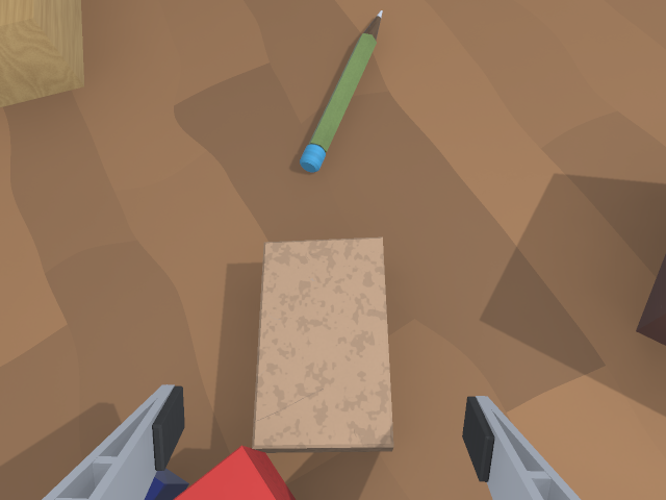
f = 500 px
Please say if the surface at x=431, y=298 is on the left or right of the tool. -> right
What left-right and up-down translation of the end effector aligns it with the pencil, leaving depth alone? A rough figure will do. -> 5 mm right and 74 mm up
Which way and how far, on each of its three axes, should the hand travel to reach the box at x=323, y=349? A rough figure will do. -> 1 mm left, 4 mm up and 24 mm forward
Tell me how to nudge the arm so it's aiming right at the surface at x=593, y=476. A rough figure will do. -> 77 mm right and 30 mm down
